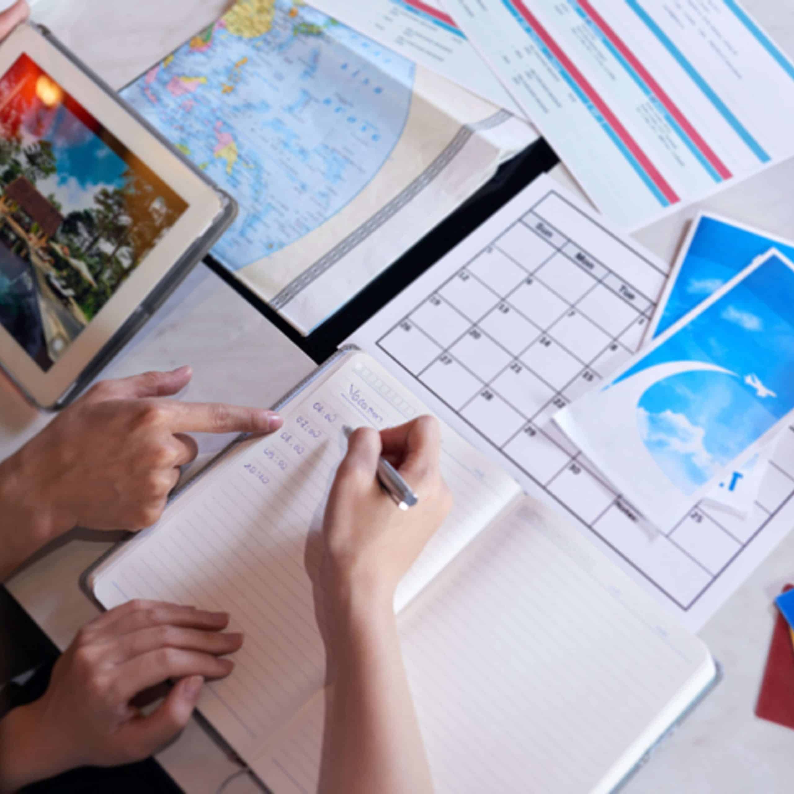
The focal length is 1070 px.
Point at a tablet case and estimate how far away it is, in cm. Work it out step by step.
Pixel: (171, 274)
Opposite edges: (67, 404), (146, 121)
Span in pixels = sqrt((146 - 67)**2 + (404 - 121)**2) = 294 px
Physical span ~ 19.7 cm
Depth = focal length * physical span / span in pixels = 1070 * 19.7 / 294 = 71.7 cm
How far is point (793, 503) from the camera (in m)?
0.680
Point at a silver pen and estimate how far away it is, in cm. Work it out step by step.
Pixel: (390, 480)
Opposite edges: (345, 425), (413, 506)
Span in pixels = sqrt((413 - 345)**2 + (506 - 425)**2) = 106 px
Physical span ~ 6.1 cm
Depth = focal length * physical span / span in pixels = 1070 * 6.1 / 106 = 61.6 cm
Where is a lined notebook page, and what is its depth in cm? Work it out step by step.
Pixel: (275, 550)
Opposite edges: (202, 709), (417, 404)
Span in pixels = sqrt((417 - 202)**2 + (709 - 404)**2) = 373 px
Physical span ~ 23.2 cm
Depth = focal length * physical span / span in pixels = 1070 * 23.2 / 373 = 66.6 cm
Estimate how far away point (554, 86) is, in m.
0.828
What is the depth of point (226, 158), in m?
0.806
